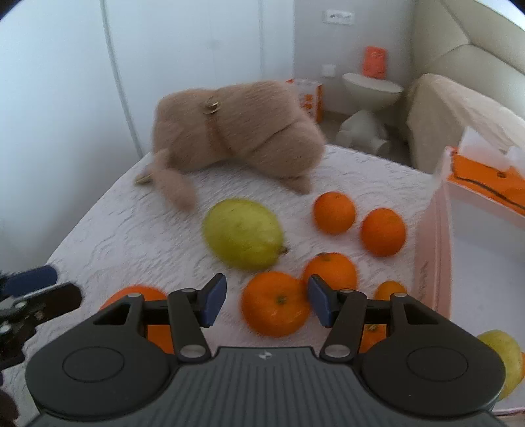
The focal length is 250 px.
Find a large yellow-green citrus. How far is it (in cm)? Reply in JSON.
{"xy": [243, 234], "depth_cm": 17.7}
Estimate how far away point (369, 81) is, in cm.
106.7
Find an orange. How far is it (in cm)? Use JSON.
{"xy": [275, 303], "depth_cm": 15.1}
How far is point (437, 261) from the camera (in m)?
0.15
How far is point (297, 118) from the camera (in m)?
0.23
